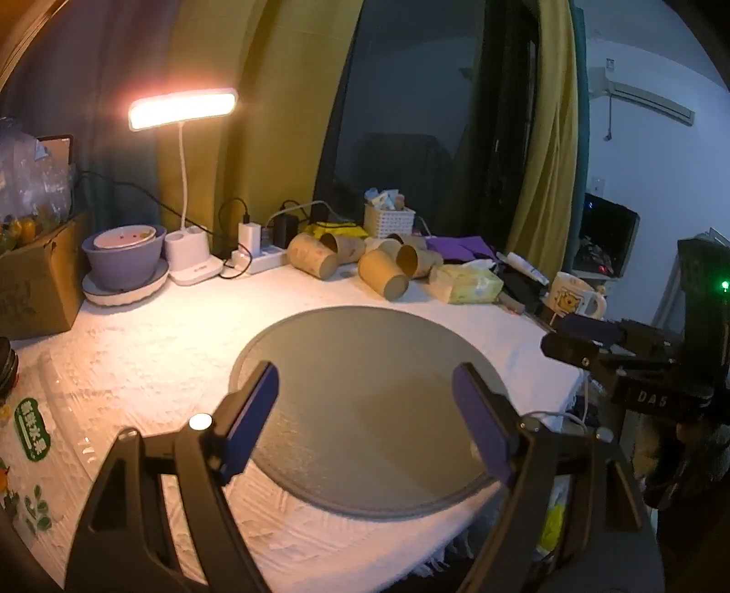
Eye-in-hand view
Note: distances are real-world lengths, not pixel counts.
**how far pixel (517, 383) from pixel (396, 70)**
84.6cm

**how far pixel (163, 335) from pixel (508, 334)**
51.0cm

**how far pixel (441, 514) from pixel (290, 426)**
14.8cm

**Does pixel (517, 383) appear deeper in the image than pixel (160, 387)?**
yes

